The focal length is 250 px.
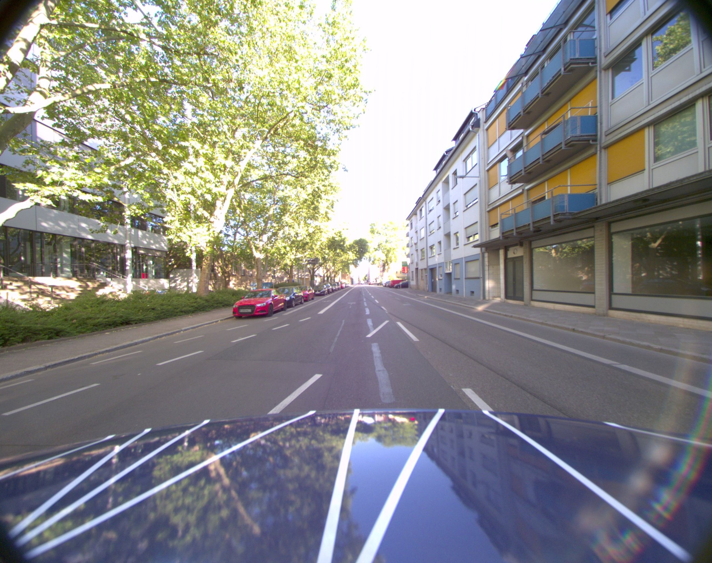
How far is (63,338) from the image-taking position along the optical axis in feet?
24.1

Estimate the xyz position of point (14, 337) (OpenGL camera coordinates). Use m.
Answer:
(-8.67, -1.35, -6.33)

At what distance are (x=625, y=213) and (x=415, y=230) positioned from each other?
3265 centimetres

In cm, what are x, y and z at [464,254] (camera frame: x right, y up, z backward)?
(892, 251, -2076)

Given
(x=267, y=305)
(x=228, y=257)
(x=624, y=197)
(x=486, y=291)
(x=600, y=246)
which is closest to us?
(x=624, y=197)

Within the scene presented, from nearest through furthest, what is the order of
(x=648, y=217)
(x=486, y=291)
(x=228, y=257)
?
(x=648, y=217) → (x=486, y=291) → (x=228, y=257)

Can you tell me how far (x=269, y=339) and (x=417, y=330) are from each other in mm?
4843

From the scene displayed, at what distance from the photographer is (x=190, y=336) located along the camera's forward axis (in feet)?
29.3

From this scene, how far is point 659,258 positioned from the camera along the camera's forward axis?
12686 mm

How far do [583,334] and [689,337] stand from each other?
2.10 m

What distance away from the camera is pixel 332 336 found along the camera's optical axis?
7.82 metres

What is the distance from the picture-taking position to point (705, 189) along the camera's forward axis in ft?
19.1

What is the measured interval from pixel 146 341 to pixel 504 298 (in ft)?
56.5

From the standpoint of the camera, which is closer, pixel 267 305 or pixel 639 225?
pixel 639 225

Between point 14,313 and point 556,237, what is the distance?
64.2 ft

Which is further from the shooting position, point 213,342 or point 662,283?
point 662,283

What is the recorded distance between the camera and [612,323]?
840 cm

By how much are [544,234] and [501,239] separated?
174 centimetres

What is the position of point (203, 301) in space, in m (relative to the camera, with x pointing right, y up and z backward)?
(-8.70, -0.96, -14.14)

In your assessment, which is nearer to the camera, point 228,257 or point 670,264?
point 670,264

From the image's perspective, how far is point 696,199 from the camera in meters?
6.45

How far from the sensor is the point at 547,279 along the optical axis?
12783 millimetres

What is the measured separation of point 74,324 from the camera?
8.20 m
